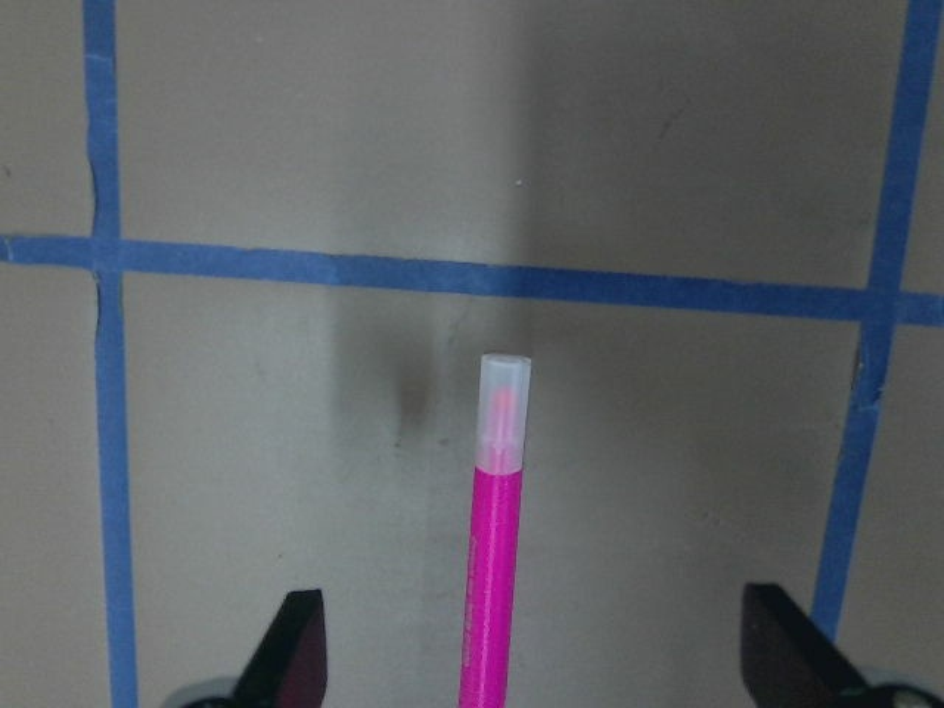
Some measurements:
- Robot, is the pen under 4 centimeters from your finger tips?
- no
